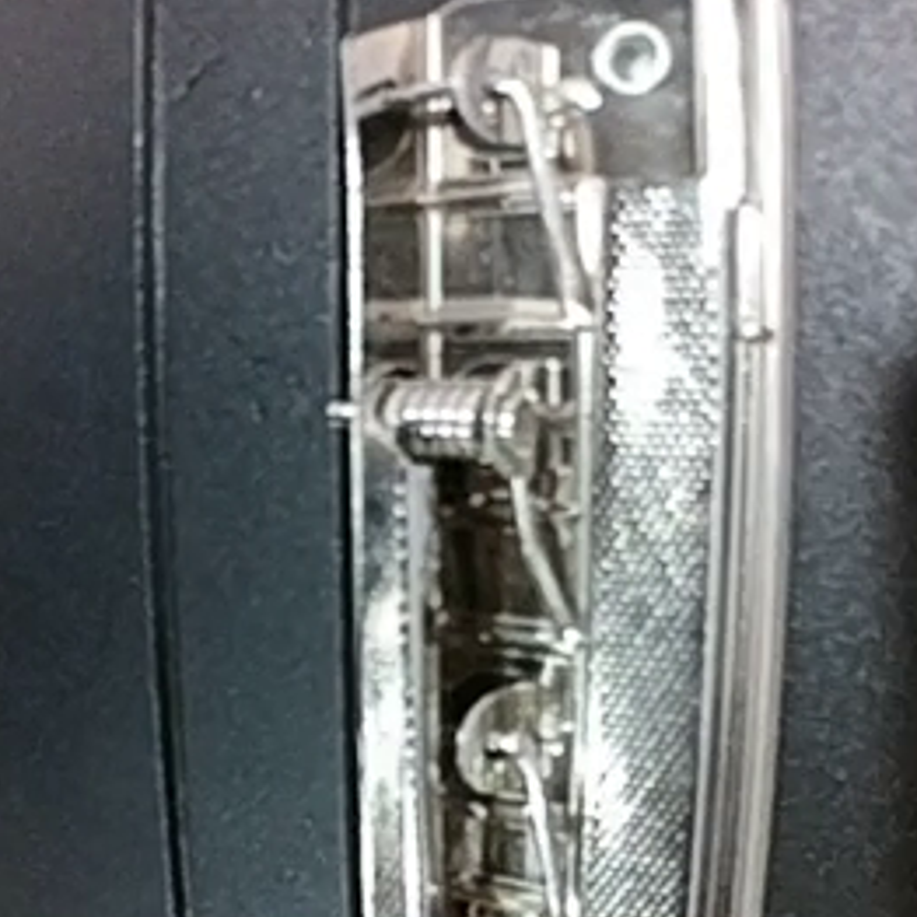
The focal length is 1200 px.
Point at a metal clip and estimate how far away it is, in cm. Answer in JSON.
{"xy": [568, 152], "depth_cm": 7.8}
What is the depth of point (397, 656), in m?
0.090
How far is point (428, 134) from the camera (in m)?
0.082
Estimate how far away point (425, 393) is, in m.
0.083
